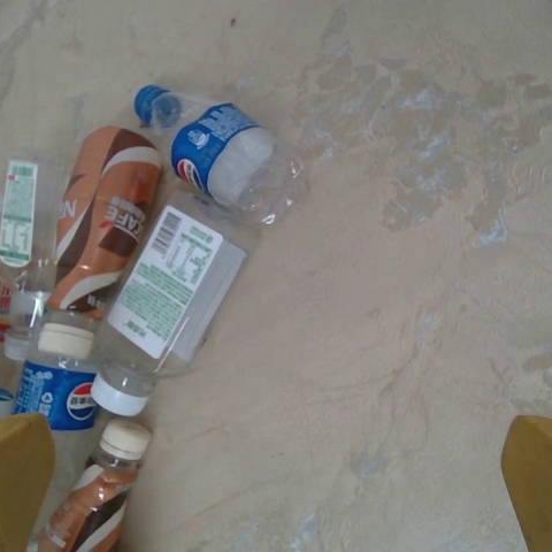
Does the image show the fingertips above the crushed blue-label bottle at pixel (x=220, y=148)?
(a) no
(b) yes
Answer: (a)
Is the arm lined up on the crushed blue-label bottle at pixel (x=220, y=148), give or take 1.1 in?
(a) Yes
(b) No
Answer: (b)
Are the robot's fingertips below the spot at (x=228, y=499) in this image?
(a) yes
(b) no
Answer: (b)
